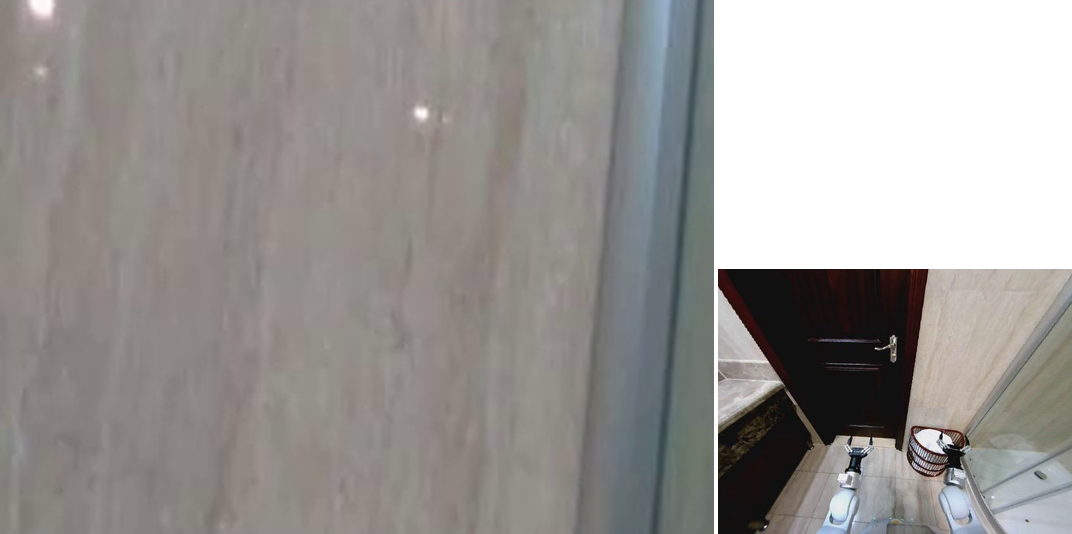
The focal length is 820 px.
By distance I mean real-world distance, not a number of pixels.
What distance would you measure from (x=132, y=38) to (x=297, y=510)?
0.226 metres

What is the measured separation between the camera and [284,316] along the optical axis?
0.481 metres

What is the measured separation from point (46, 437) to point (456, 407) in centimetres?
25.0

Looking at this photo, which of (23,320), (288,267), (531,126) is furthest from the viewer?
(531,126)

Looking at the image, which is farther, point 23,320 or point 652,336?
point 652,336

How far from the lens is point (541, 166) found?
555mm

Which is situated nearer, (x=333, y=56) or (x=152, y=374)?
(x=152, y=374)

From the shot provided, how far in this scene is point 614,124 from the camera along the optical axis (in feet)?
1.899

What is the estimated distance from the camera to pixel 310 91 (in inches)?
19.53

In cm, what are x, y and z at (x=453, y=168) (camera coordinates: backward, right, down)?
(-53.0, 6.0, -4.7)

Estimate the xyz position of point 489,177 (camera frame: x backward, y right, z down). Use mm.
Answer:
(-539, 83, -44)

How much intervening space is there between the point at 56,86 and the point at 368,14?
0.192 meters

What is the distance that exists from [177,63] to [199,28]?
0.069 ft

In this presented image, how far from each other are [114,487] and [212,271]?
0.107 m

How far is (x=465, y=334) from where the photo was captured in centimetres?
52.6

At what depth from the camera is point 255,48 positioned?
48.5 centimetres

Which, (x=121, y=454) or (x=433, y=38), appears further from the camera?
(x=433, y=38)

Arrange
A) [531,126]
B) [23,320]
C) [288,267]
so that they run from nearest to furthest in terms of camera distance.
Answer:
1. [23,320]
2. [288,267]
3. [531,126]

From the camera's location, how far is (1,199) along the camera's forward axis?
42.4cm

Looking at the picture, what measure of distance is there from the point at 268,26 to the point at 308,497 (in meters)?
0.212

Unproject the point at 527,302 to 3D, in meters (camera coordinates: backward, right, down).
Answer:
(-0.544, 0.109, 0.017)

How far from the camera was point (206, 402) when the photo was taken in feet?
1.508

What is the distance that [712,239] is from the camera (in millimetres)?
564
